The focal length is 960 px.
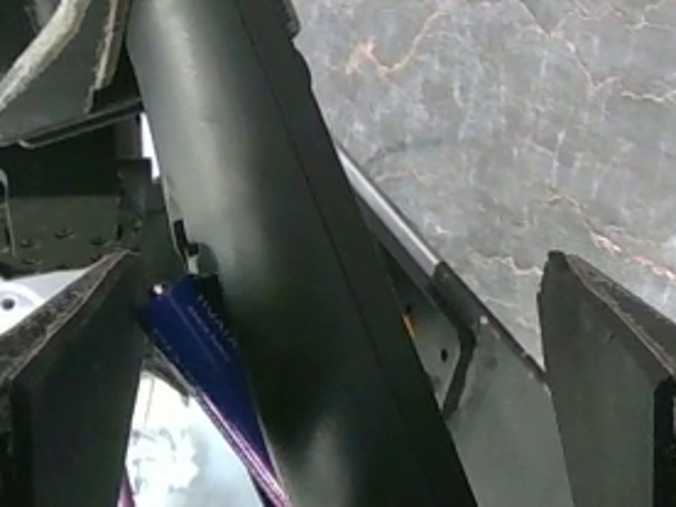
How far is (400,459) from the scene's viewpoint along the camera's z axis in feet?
0.40

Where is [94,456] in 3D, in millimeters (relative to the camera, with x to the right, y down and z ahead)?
(-28, 23, 114)

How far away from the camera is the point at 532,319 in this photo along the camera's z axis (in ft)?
1.32

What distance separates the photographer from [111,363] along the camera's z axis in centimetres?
12.1

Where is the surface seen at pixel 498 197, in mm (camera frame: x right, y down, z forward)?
(72, -26, 428)

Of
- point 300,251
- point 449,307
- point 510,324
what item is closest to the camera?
point 300,251

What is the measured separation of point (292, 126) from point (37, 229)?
0.21m

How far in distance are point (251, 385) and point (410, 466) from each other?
0.94 inches

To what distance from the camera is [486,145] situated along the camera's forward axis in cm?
43.8

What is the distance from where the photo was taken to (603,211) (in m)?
0.36

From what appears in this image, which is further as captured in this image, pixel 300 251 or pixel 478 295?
pixel 478 295

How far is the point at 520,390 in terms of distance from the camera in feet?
1.34

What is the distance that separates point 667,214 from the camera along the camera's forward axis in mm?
334

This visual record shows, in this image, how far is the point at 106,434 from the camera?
0.12 m

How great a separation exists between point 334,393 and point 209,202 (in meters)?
0.03

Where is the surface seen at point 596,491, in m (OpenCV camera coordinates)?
(0.030, 0.028, 0.115)

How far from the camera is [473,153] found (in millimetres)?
447

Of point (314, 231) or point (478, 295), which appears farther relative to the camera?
point (478, 295)

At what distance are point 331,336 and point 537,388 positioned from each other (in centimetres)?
29.2

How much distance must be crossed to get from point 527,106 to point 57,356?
33.3cm

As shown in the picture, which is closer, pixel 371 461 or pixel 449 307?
pixel 371 461

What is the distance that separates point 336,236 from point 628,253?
25.5cm

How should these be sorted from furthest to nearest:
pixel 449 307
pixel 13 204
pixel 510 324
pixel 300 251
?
pixel 449 307
pixel 510 324
pixel 13 204
pixel 300 251
